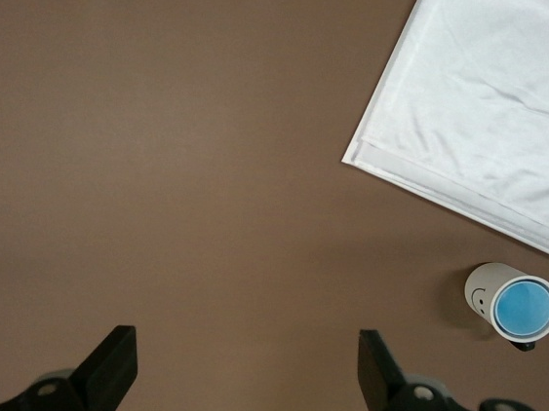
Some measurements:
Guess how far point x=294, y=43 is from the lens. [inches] about 21.9 inches
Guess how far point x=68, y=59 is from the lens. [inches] about 22.1 inches
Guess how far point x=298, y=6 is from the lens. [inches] about 21.6 inches
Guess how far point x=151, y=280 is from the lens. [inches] about 23.6 inches
